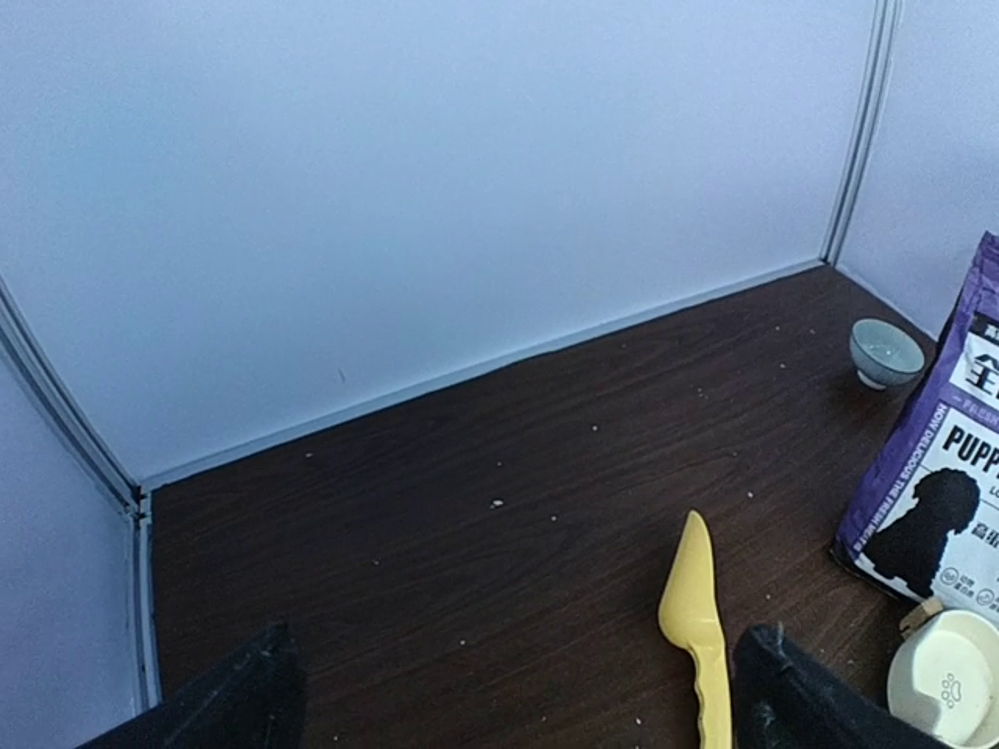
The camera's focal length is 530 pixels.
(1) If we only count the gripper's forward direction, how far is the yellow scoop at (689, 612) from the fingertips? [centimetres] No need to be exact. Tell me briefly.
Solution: Looks like 19 cm.
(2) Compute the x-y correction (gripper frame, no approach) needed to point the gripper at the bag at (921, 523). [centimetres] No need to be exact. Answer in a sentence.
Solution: The alignment correction needed for the bag at (921, 523) in the gripper frame is 34 cm to the right and 15 cm down.
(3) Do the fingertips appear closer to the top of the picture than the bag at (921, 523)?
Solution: No.
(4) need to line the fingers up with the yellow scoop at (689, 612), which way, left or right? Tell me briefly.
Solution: Right, I think.
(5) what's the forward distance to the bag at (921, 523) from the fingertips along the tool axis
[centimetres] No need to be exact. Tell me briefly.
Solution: Around 20 cm forward.
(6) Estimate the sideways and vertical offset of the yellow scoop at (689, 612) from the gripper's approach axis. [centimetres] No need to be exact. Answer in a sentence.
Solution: You'd move 13 cm to the right and 21 cm down.
